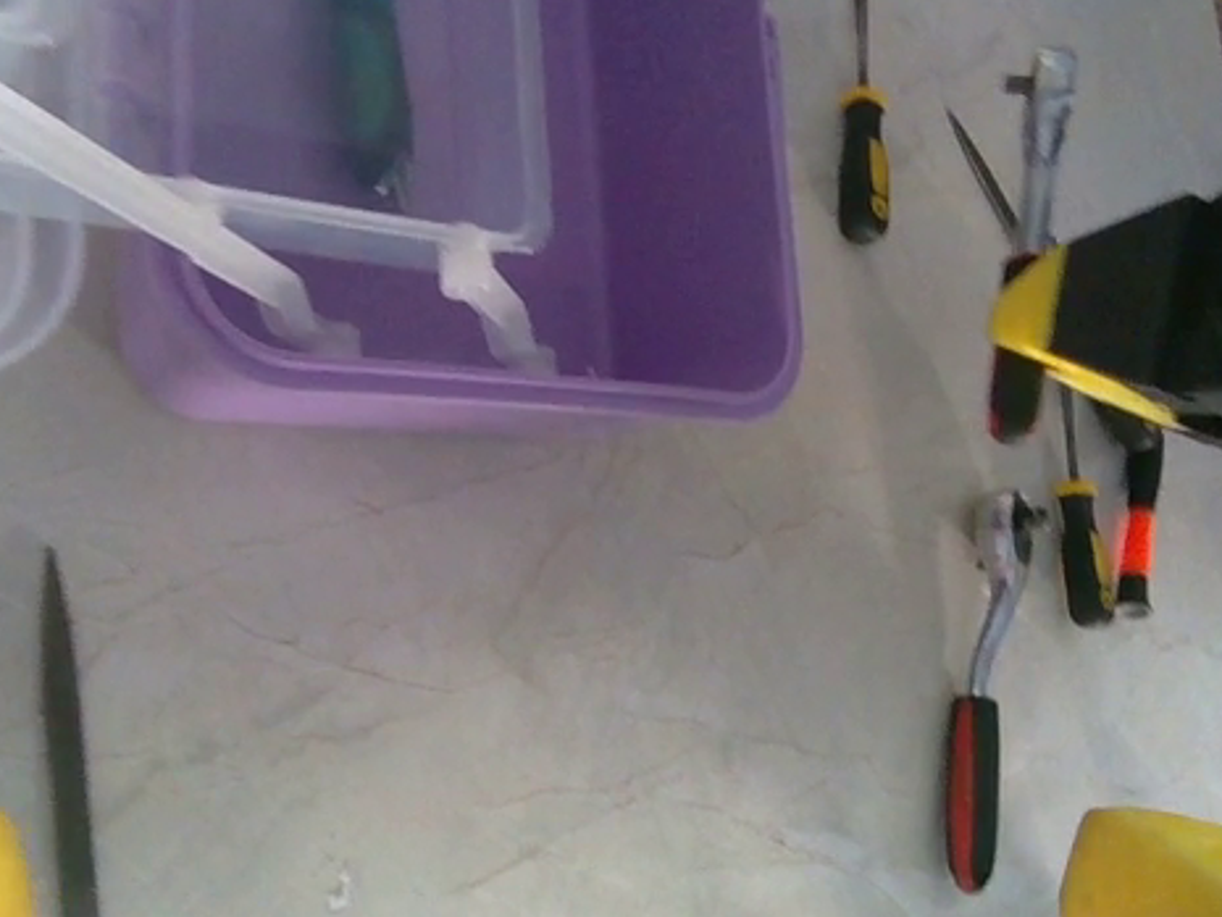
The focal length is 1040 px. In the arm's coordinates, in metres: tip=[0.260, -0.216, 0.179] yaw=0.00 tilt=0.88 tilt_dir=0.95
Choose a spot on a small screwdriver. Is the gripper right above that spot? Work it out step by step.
Small screwdriver: at (863, 166)
Where the gripper would land: (115, 781)
Error right in the image: about 0.237 m
Error up in the image: about 0.208 m
Image right, in the arm's axes = (cos(yaw), sin(yaw)) = (cos(0.00), sin(0.00)) = (1.000, 0.000)
Image up, in the arm's axes = (-sin(yaw), cos(yaw)) = (0.000, 1.000)
Move = error right * image right + error up * image up = 0.237 * (1.000, 0.000) + 0.208 * (0.000, 1.000) = (0.237, 0.208) m
Goal = tip + move = (0.260, -0.216) + (0.237, 0.208) = (0.497, -0.008) m
Distance to move = sqrt(0.237^2 + 0.208^2) = 0.315 m
Lined up (within 0.02 m)? 0.315 >= 0.02, so no
